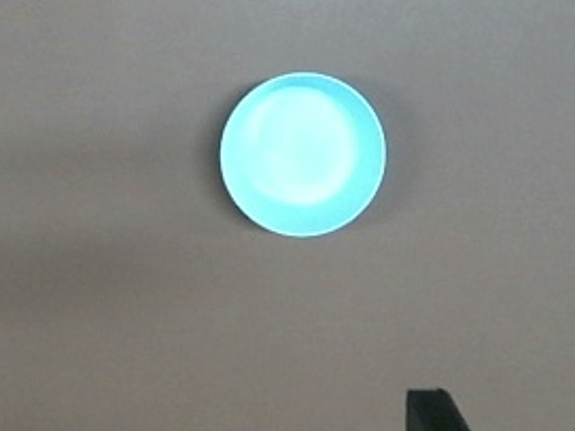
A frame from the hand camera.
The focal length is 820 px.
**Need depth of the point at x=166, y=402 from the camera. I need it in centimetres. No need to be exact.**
~68 cm

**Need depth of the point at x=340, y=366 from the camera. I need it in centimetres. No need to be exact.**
~68 cm

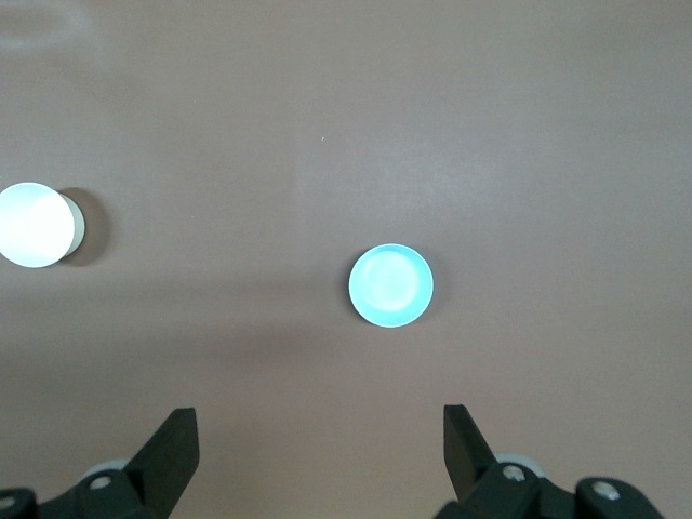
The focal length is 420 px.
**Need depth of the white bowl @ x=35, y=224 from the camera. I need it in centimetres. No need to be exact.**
~61 cm

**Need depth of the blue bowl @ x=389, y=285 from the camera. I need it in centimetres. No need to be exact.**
~64 cm

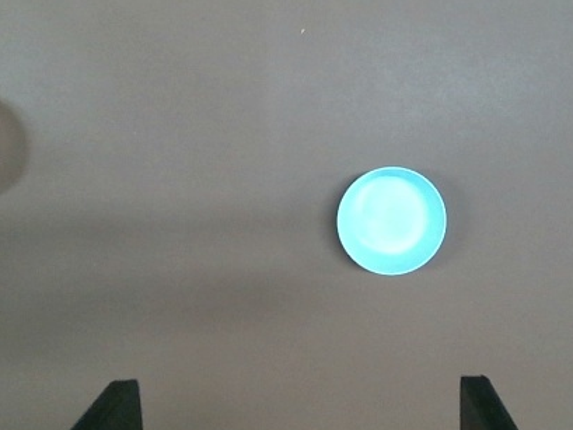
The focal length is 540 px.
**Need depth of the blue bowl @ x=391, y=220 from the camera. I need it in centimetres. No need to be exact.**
~63 cm

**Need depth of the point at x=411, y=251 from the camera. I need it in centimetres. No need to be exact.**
~62 cm

